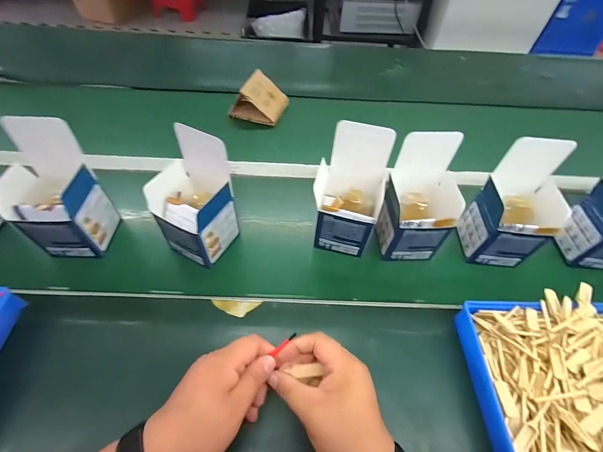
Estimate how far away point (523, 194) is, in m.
0.387
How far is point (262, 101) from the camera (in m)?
0.638
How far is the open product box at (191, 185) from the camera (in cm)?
41.7
